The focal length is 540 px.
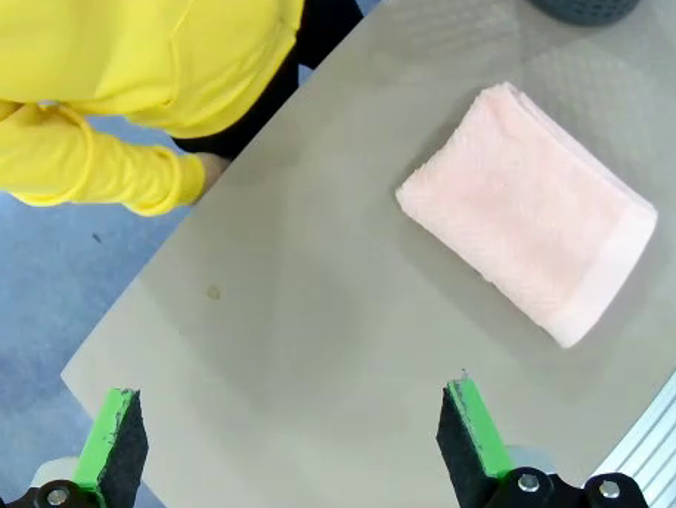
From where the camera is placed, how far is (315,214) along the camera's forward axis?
0.660 metres

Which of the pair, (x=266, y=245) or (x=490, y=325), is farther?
(x=266, y=245)

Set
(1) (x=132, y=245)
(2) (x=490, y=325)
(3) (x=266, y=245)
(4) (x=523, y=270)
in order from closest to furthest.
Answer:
1. (4) (x=523, y=270)
2. (2) (x=490, y=325)
3. (3) (x=266, y=245)
4. (1) (x=132, y=245)

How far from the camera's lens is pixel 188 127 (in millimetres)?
688

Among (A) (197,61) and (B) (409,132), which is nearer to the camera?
(A) (197,61)

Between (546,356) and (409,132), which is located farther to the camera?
(409,132)

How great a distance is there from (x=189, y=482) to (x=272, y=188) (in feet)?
1.306

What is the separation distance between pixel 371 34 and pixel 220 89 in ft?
0.722

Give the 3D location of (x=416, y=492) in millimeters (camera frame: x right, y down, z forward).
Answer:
(97, 281, 588)

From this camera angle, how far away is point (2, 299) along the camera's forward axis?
1.726 metres

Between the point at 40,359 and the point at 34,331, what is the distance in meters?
0.104

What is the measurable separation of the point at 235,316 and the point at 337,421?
18.1 cm

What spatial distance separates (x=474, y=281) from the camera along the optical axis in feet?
2.015

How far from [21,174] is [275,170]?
32.1cm

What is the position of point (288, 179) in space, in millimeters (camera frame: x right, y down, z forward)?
(-62, -95, 674)

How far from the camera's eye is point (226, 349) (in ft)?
2.148

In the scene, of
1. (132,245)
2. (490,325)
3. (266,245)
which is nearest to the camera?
(490,325)

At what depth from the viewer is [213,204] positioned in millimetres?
688

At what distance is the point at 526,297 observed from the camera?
0.546 m

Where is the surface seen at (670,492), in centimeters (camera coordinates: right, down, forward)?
(51.1, 35.8, 64.6)

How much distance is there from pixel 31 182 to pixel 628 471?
855 millimetres

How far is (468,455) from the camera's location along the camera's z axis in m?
0.117

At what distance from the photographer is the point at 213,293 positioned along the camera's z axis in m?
0.669
